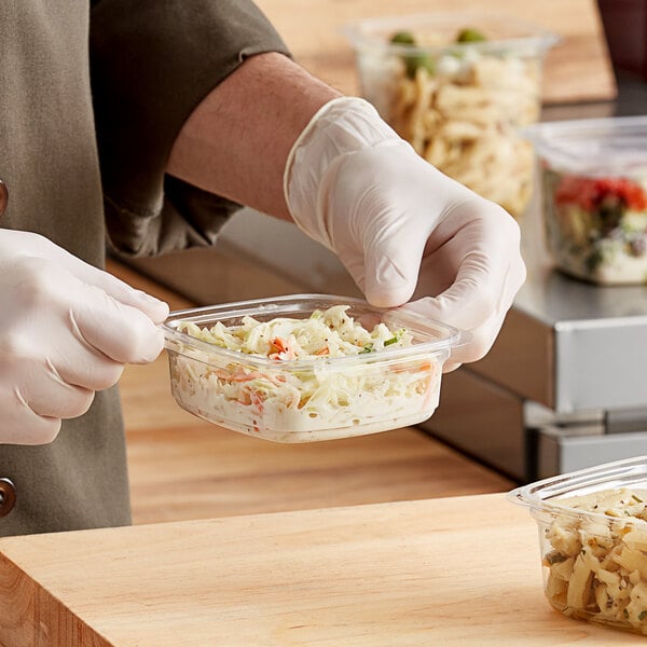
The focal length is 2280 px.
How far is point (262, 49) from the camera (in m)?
1.203
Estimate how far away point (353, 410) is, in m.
0.992
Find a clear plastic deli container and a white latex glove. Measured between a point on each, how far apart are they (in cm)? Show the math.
Clear plastic deli container: pixel (307, 366), depth: about 97.5 cm
White latex glove: pixel (404, 224), depth: about 110.1 cm
Difference across the image: about 8.0 cm
Depth difference = 110.1 - 97.5 = 12.6 cm
Distance = sqrt(difference across the image^2 + depth difference^2) = sqrt(8.0^2 + 12.6^2) = 14.9 cm
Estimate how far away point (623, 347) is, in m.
1.443
